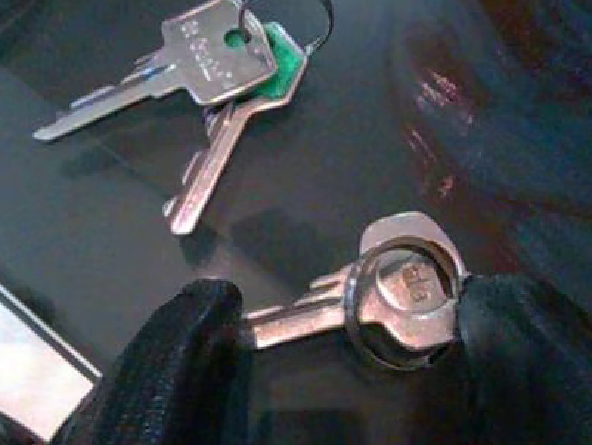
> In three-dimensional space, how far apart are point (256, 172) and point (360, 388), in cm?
around 4.9 centimeters
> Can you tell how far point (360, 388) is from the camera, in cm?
around 10.6 centimeters
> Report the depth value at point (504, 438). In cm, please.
around 8.1 centimeters
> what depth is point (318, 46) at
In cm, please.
around 13.3 centimeters
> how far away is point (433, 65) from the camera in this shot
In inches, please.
around 5.3 inches
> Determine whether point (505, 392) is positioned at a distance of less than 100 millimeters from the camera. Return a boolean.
true
